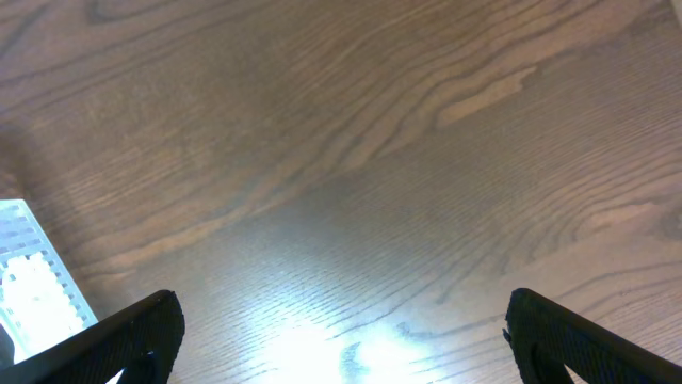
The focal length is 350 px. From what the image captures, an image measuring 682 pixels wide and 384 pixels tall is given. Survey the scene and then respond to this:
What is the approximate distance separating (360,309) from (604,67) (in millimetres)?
371

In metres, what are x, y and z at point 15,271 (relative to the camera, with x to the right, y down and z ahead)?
(-0.337, 0.085, 0.358)

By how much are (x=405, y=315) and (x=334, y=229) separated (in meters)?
0.13

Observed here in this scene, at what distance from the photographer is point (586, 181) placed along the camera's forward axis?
37.6 cm

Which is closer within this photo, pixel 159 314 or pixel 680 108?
pixel 159 314

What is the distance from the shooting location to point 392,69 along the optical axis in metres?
0.36

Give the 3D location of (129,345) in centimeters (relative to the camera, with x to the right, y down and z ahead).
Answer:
(-4.5, 3.3, 7.3)

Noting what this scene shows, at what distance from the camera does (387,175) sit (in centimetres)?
37.4

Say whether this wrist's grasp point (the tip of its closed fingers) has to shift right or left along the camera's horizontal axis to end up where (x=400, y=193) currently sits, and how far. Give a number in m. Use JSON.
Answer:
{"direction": "right", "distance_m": 0.068}

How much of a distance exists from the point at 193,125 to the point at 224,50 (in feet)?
0.28

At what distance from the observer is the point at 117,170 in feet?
1.22

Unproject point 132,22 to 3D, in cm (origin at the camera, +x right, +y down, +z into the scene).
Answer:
(-21.4, -17.5, 35.8)

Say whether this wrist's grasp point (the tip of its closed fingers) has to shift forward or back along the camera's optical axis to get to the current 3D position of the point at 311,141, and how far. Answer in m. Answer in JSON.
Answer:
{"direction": "forward", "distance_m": 0.276}

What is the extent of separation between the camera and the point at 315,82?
1.196ft

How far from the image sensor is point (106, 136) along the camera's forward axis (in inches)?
14.51

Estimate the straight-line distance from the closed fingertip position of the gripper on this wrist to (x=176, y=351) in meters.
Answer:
0.05

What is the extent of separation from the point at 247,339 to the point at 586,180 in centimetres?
41.7

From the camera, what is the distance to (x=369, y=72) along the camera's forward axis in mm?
364

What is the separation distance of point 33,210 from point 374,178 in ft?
1.23

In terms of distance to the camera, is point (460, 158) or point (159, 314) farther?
point (460, 158)

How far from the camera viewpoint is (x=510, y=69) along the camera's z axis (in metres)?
0.36

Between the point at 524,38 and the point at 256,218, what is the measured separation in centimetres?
34.4

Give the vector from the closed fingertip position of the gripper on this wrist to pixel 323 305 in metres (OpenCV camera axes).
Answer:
(-0.016, 0.094, 0.293)

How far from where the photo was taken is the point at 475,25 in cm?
36.0
